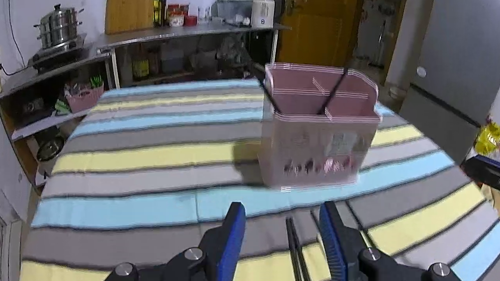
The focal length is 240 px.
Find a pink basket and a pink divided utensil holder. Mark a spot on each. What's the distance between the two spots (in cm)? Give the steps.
Pink basket: pixel (86, 99), depth ≈ 88.4 cm
Pink divided utensil holder: pixel (307, 148), depth ≈ 29.2 cm
Offset across the image ≈ 102.8 cm
Depth offset = 88.4 - 29.2 = 59.2 cm
Straight-line distance = √(offset across the image² + depth offset²) = √(102.8² + 59.2²) = 118.6 cm
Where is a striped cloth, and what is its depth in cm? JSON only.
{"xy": [153, 167], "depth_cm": 31.2}
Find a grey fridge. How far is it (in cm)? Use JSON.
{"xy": [465, 23], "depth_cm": 79.8}
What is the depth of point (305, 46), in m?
1.781
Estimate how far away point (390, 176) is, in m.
0.365
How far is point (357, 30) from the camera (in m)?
3.154
